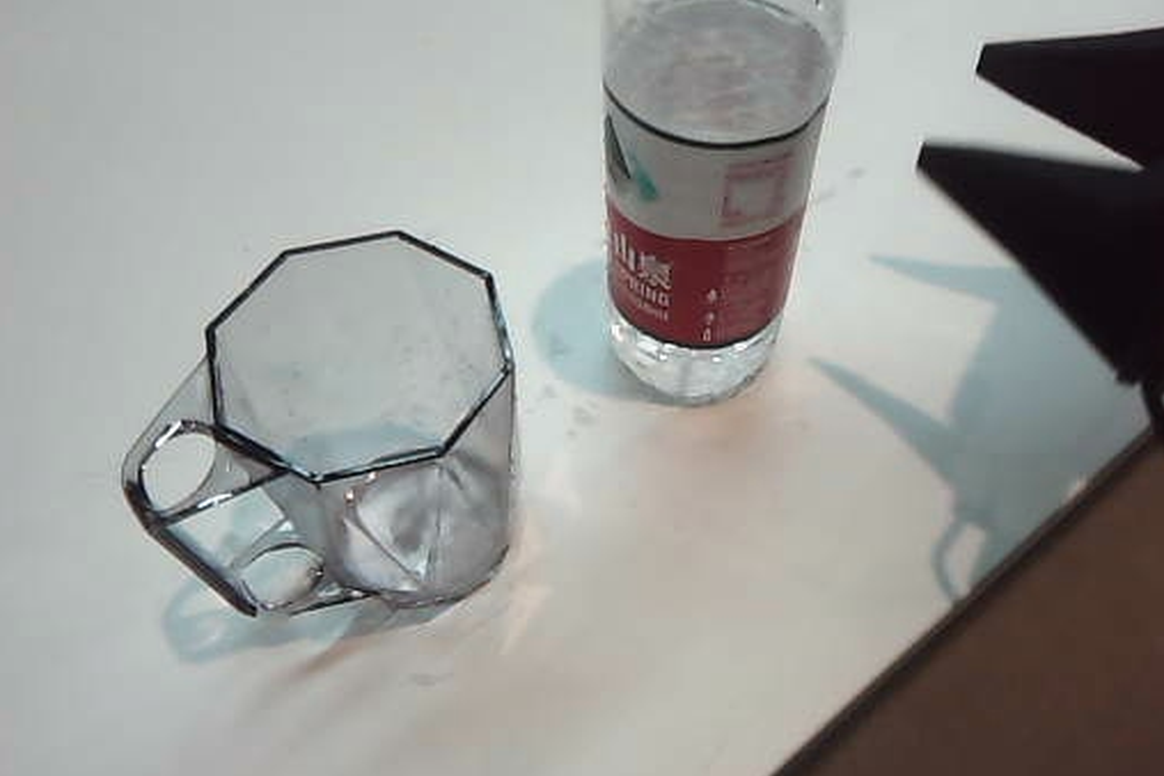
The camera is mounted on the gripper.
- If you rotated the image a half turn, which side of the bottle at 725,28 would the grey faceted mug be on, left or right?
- Right
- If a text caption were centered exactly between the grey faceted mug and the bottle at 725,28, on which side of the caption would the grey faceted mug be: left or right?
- Left
